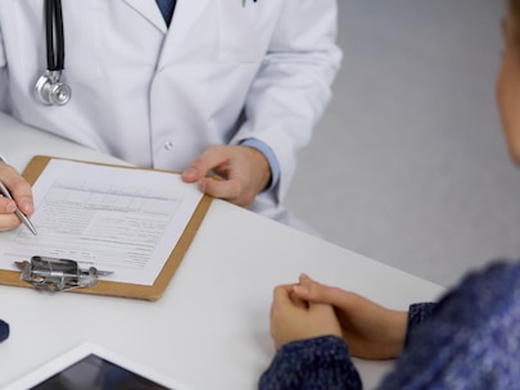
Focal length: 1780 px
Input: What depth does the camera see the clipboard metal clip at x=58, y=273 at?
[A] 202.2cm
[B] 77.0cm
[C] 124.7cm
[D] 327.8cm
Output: A
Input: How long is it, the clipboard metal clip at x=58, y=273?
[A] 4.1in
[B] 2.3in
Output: A
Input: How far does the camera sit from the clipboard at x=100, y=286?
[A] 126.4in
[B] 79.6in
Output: B
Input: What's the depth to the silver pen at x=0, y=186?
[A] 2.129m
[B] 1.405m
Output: A
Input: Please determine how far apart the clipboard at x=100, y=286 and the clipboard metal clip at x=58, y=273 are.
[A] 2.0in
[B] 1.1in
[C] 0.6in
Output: A
